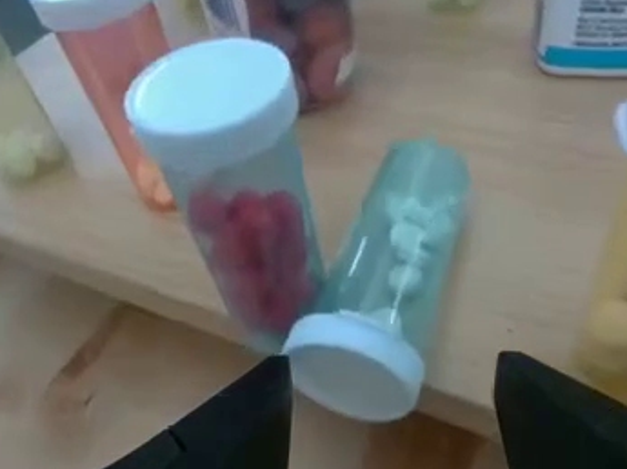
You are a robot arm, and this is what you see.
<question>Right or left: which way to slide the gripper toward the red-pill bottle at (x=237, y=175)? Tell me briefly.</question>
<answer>Easy: left.</answer>
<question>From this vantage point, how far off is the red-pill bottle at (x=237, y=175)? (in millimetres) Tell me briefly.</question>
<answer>That's 91 mm.</answer>
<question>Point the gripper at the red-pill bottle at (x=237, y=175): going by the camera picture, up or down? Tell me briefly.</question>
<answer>Up from the camera's view.</answer>
